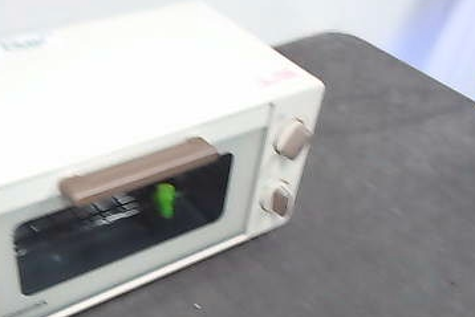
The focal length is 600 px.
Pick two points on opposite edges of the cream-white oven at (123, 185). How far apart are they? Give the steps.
Real span ≈ 27.2 cm
Edge pixels: (85, 23), (146, 281)
Span in the image = √((146 − 85)² + (281 − 23)²) = 265 px
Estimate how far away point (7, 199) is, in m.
0.445
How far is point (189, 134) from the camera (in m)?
0.507
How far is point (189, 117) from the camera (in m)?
0.510
